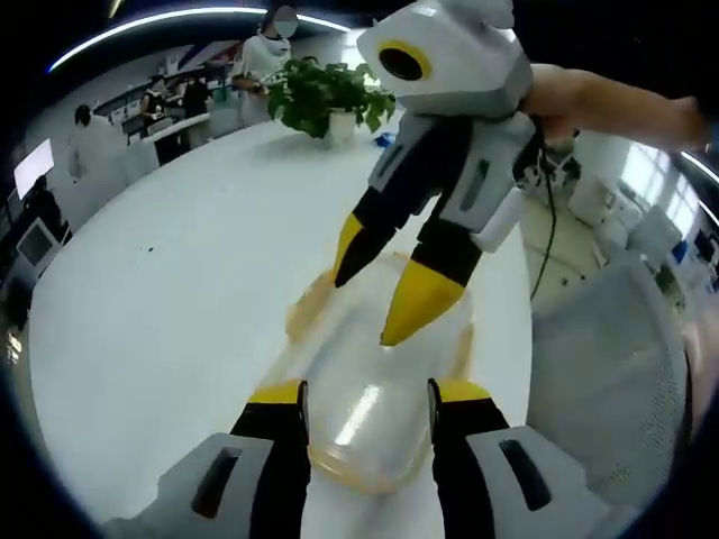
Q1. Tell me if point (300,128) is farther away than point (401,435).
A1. Yes.

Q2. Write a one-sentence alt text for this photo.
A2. Two grippers with yellow-tipped fingers are held around a clear plastic container on a white table in a busy room.

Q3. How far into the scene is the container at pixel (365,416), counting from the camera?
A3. 175 millimetres.

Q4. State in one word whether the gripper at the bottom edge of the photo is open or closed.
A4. Open

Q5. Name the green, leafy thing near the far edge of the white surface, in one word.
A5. Plant

